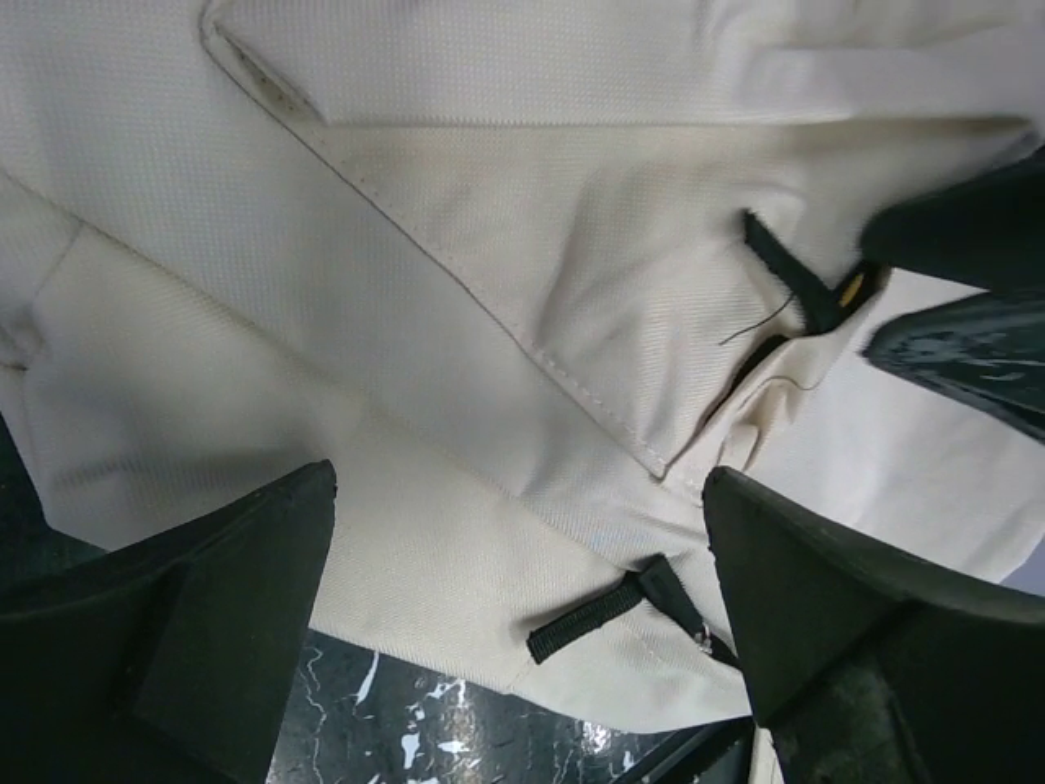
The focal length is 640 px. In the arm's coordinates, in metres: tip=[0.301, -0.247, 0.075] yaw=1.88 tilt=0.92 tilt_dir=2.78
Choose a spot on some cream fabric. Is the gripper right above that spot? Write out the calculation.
Cream fabric: at (490, 294)
Spot straight below the gripper: (469, 461)
Offset right in the image ≈ 0.000 m
Offset up in the image ≈ 0.042 m
Image right, in the arm's axes = (cos(yaw), sin(yaw)) = (cos(1.88), sin(1.88)) = (-0.304, 0.953)
Image up, in the arm's axes = (-sin(yaw), cos(yaw)) = (-0.953, -0.304)
Move = offset right · image right + offset up · image up = 0.000 · (-0.304, 0.953) + 0.042 · (-0.953, -0.304) = (-0.040, -0.013) m
Target = tip + move = (0.301, -0.247) + (-0.040, -0.013) = (0.261, -0.260) m
Distance to move = √((-0.040)² + (-0.013)²) = 0.042 m
Lined up (within 0.02 m)? 0.042 ≥ 0.02, so no
